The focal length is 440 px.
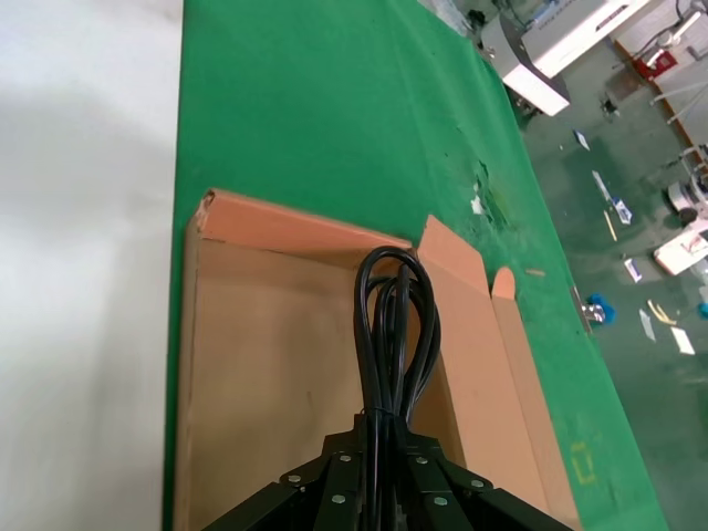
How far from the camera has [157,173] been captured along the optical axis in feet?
0.998

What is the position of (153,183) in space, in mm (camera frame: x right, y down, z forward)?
(-141, -59, 299)

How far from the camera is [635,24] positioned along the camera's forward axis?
6385 mm

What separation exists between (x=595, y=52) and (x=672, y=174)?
1965mm

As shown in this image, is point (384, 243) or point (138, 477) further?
point (384, 243)

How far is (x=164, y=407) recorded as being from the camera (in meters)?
0.245

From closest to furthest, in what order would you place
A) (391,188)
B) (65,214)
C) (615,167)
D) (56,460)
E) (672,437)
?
1. (56,460)
2. (65,214)
3. (391,188)
4. (672,437)
5. (615,167)

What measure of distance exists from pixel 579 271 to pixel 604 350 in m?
0.476

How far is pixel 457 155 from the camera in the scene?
0.606m

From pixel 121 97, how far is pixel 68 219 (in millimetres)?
110

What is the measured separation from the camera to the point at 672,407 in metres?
2.537

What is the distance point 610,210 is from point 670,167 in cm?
312.9

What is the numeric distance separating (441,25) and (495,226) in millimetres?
451

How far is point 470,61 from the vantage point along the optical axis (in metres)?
0.800

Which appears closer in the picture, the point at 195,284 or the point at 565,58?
the point at 195,284

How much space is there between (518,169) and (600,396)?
0.369m

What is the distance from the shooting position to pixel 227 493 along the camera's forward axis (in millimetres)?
247

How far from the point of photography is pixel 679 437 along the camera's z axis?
2432 millimetres

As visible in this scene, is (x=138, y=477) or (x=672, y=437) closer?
(x=138, y=477)

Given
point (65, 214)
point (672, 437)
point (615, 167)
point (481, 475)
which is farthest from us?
point (615, 167)

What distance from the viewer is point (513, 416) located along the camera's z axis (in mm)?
427

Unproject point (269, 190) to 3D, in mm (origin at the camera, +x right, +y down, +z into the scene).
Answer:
(-73, -65, 365)

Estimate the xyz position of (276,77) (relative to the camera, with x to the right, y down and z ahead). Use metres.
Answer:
(-0.081, -0.192, 0.434)
